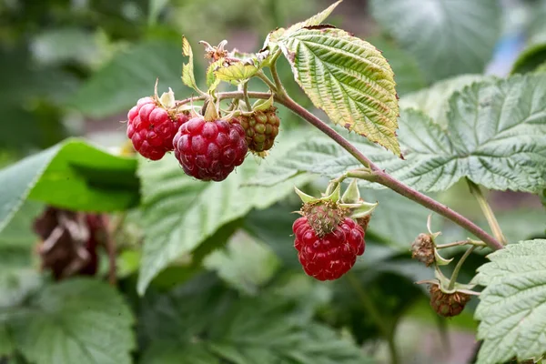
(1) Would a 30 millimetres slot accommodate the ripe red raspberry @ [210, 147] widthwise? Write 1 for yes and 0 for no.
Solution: 1
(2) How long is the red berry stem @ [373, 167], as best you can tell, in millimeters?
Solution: 92
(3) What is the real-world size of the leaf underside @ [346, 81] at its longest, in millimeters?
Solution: 41
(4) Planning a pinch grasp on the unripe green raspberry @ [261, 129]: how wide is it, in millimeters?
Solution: 10
